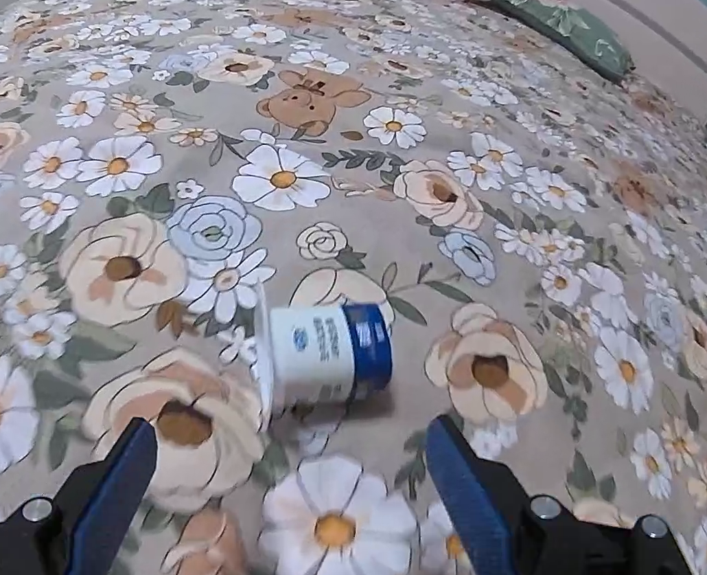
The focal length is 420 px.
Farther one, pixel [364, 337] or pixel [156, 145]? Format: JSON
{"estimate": "pixel [156, 145]"}
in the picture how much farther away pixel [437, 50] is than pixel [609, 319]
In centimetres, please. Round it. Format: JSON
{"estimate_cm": 33}
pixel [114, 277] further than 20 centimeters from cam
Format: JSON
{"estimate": true}
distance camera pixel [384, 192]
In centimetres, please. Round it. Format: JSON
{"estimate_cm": 34}
